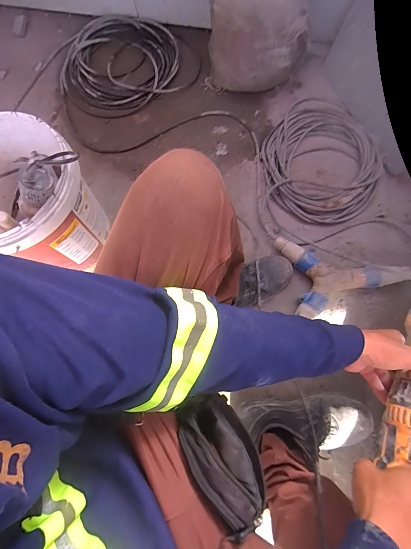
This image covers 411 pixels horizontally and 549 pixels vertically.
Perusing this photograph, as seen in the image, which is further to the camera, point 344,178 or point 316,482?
point 344,178

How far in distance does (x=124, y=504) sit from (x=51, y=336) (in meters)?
0.202

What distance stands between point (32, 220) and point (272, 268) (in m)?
0.536

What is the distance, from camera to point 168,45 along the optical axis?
109.5 cm

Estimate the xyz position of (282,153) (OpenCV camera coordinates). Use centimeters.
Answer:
(23.8, -37.4, 89.0)

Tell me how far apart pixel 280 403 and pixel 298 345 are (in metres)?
0.373

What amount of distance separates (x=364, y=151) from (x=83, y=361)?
96.8cm

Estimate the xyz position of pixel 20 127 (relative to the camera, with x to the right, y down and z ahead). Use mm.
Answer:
(-402, -320, 627)

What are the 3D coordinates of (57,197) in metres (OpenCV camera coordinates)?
(-0.283, -0.147, 0.552)

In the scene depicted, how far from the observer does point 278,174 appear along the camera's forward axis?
0.864 metres

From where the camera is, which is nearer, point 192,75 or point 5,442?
point 5,442

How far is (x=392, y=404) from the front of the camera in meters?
0.416

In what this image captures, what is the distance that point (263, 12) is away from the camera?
776mm

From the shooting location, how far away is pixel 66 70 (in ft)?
3.446

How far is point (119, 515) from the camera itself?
0.268 m

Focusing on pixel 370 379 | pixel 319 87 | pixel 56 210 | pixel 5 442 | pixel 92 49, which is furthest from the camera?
pixel 92 49

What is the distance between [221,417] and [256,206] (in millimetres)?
622

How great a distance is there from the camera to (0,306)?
163 millimetres

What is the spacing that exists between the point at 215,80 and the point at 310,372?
0.986 m

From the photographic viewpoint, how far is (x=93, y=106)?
1004 millimetres

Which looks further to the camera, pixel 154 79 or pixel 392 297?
pixel 154 79

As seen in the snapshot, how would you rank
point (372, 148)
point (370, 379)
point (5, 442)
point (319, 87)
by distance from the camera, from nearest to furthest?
point (5, 442)
point (370, 379)
point (372, 148)
point (319, 87)

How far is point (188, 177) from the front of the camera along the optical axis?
27.6cm
